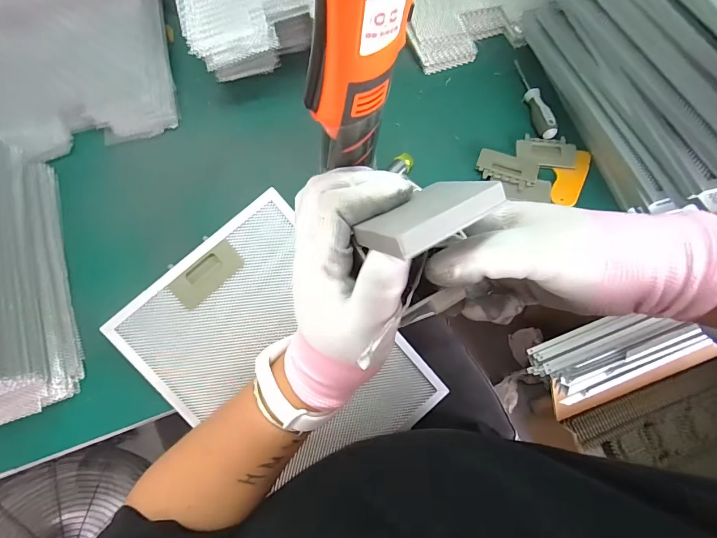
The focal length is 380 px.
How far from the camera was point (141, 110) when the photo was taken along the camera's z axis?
22.35 inches

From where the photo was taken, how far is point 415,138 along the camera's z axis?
0.58 m

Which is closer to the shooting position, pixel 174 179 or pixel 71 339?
pixel 71 339

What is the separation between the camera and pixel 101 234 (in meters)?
0.63

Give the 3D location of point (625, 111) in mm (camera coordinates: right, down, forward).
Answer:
(314, -186, 450)

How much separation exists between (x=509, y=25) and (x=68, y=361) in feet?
2.67

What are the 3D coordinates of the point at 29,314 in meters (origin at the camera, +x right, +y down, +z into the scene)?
(-0.377, 0.052, 0.439)

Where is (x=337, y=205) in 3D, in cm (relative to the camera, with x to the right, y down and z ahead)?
(-1.1, -3.3, 19.7)

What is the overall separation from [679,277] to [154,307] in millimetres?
472

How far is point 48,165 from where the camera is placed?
1.851 ft

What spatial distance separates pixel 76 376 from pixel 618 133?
0.73 m

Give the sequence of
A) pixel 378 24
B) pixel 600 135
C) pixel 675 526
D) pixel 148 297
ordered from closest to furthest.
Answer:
1. pixel 378 24
2. pixel 675 526
3. pixel 148 297
4. pixel 600 135

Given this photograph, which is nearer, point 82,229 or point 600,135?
point 600,135

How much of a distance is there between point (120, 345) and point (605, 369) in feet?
2.33

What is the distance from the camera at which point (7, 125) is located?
0.55 metres

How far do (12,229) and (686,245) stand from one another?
644 millimetres

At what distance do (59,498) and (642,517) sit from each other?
1.05 meters

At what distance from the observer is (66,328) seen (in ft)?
1.58

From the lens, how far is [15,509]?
77.3 cm

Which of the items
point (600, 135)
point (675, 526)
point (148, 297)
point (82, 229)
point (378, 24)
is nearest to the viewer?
point (378, 24)

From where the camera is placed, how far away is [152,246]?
67.4cm

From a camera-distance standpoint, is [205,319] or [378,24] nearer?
[378,24]

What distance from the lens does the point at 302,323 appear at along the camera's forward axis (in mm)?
229
